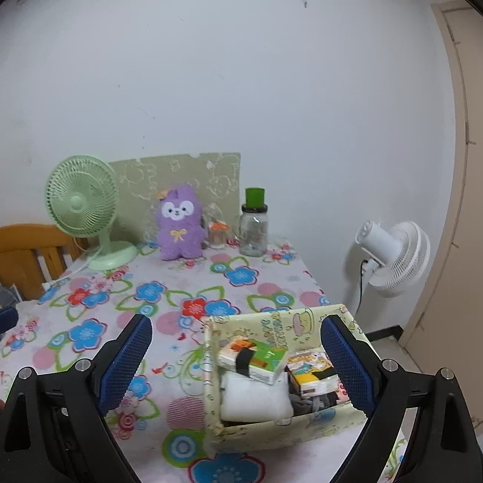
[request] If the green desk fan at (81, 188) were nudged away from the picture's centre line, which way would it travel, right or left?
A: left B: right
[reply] A
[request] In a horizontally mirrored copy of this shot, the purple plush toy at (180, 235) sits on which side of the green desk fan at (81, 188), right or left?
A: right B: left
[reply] B
